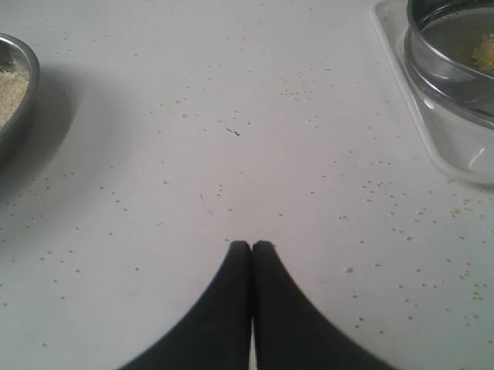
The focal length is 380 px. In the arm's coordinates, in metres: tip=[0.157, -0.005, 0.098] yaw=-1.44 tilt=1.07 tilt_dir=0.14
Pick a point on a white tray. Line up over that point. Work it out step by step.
White tray: at (458, 144)
Where the gripper would land: (253, 365)
Gap right in the picture ≈ 0.161 m
Gap up in the picture ≈ 0.154 m
Picture right, in the arm's axes = (cos(yaw), sin(yaw)) = (cos(-1.44), sin(-1.44)) = (0.130, -0.991)
Picture up, in the arm's axes = (-sin(yaw), cos(yaw)) = (0.991, 0.130)
Move = gap right × picture right + gap up × picture up = 0.161 × (0.130, -0.991) + 0.154 × (0.991, 0.130) = (0.174, -0.140) m
Goal = tip + move = (0.157, -0.005) + (0.174, -0.140) = (0.331, -0.145) m
Distance to move = √(0.174² + (-0.140)²) = 0.223 m
Lined up before moving (within 0.02 m)? 0.223 ≥ 0.02, so no
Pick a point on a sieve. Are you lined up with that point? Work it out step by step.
Sieve: at (446, 30)
Where the gripper would land: (253, 365)
Gap right in the picture ≈ 0.201 m
Gap up in the picture ≈ 0.307 m
Picture right, in the arm's axes = (cos(yaw), sin(yaw)) = (cos(-1.44), sin(-1.44)) = (0.130, -0.991)
Picture up, in the arm's axes = (-sin(yaw), cos(yaw)) = (0.991, 0.130)
Move = gap right × picture right + gap up × picture up = 0.201 × (0.130, -0.991) + 0.307 × (0.991, 0.130) = (0.330, -0.159) m
Goal = tip + move = (0.157, -0.005) + (0.330, -0.159) = (0.487, -0.164) m
Distance to move = √(0.330² + (-0.159)²) = 0.366 m
Lined up (within 0.02 m)? 0.366 ≥ 0.02, so no
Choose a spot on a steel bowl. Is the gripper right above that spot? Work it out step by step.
Steel bowl: at (18, 57)
Where the gripper would land: (253, 365)
Gap right in the picture ≈ -0.219 m
Gap up in the picture ≈ 0.264 m
Picture right, in the arm's axes = (cos(yaw), sin(yaw)) = (cos(-1.44), sin(-1.44)) = (0.130, -0.991)
Picture up, in the arm's axes = (-sin(yaw), cos(yaw)) = (0.991, 0.130)
Move = gap right × picture right + gap up × picture up = -0.219 × (0.130, -0.991) + 0.264 × (0.991, 0.130) = (0.233, 0.251) m
Goal = tip + move = (0.157, -0.005) + (0.233, 0.251) = (0.390, 0.246) m
Distance to move = √(0.233² + 0.251²) = 0.342 m
Lined up (within 0.02 m)? 0.342 ≥ 0.02, so no
